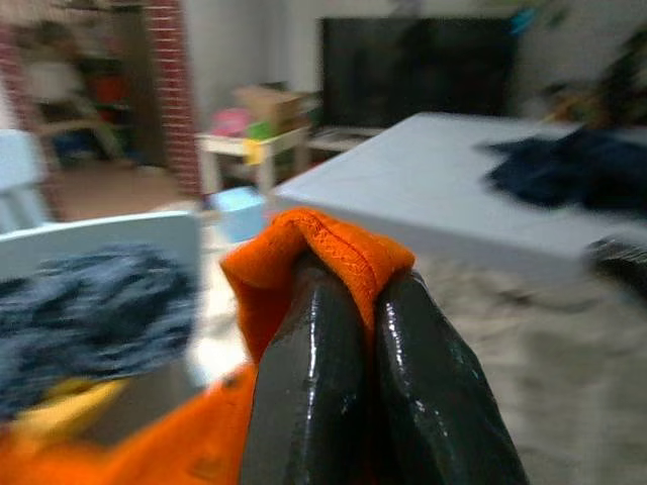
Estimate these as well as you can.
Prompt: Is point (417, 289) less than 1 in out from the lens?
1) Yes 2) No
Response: 2)

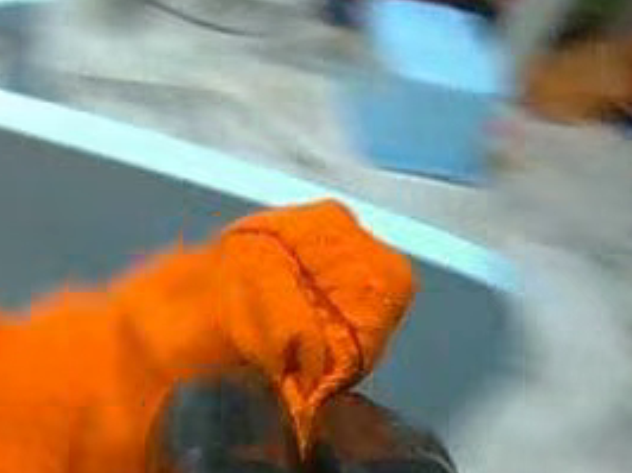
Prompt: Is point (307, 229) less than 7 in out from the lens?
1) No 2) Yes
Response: 2)

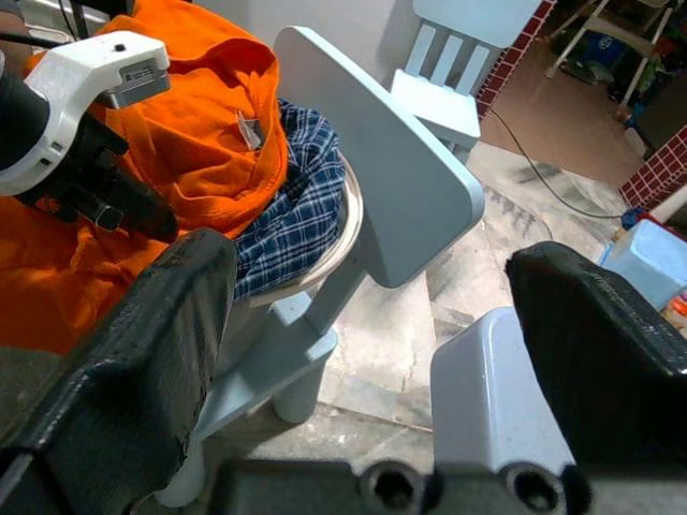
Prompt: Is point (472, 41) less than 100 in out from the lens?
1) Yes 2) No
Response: 1)

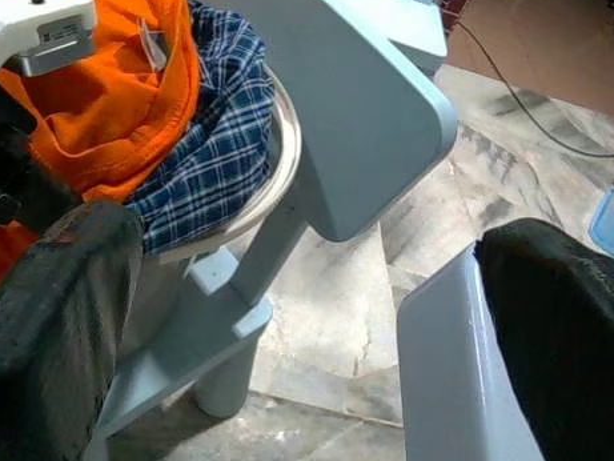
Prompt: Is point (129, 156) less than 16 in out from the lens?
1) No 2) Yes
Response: 2)

